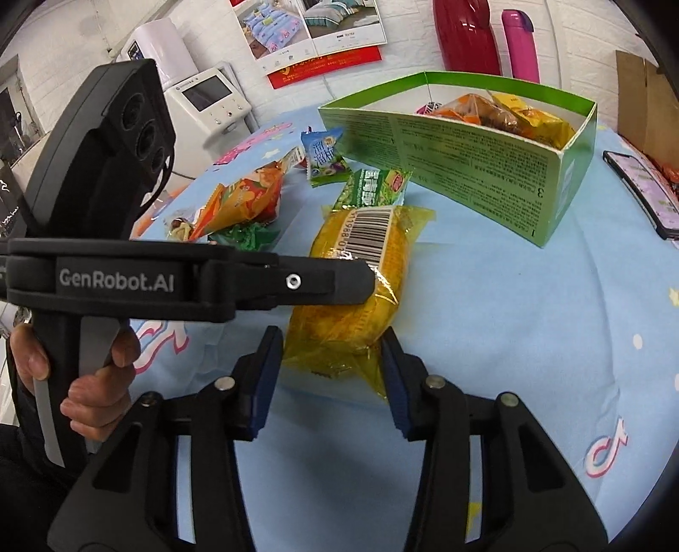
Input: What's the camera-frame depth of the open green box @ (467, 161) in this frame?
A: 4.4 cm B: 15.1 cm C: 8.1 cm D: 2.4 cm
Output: B
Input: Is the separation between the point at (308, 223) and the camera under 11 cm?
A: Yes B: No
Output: B
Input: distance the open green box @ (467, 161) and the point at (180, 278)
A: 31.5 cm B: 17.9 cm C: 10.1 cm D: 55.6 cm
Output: B
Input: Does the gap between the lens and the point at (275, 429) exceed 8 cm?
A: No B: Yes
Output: B
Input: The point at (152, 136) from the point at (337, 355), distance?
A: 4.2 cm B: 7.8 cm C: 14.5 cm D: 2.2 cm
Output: C
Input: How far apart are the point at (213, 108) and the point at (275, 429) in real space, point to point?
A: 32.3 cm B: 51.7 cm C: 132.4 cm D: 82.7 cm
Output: D
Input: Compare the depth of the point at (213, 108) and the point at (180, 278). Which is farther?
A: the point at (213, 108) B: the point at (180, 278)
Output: A
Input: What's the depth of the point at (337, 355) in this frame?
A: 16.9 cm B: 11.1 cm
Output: B
